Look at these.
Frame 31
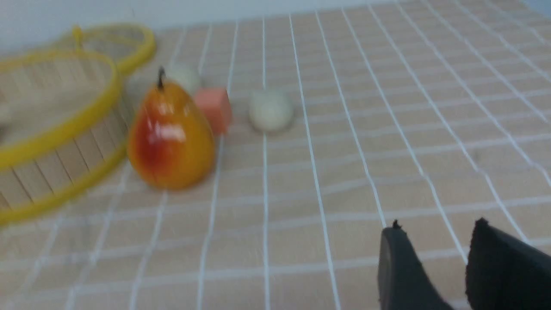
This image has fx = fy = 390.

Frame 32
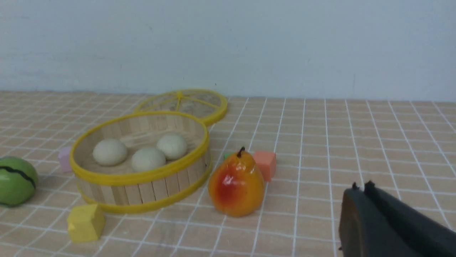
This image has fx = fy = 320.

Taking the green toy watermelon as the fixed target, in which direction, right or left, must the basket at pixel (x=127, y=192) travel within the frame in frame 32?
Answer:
left
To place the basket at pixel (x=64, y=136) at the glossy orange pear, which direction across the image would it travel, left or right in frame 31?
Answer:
right
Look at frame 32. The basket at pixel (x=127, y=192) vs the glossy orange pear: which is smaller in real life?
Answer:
glossy orange pear
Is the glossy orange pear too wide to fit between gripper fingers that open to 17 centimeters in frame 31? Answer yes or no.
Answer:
no
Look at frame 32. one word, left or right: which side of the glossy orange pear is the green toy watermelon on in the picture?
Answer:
left
